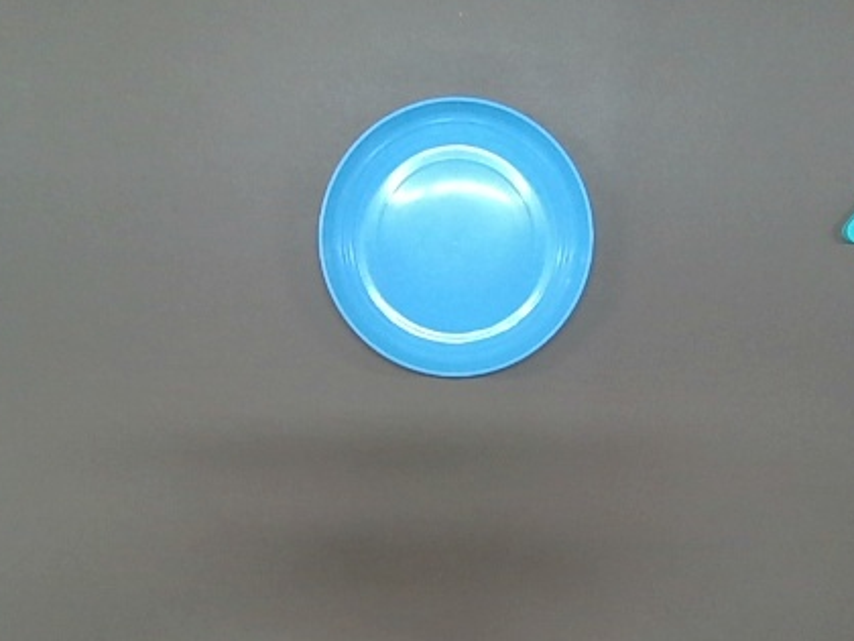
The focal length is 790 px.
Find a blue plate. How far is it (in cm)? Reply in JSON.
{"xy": [454, 243], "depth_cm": 58.3}
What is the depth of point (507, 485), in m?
0.627
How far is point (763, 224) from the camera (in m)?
0.587
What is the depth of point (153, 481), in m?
0.630
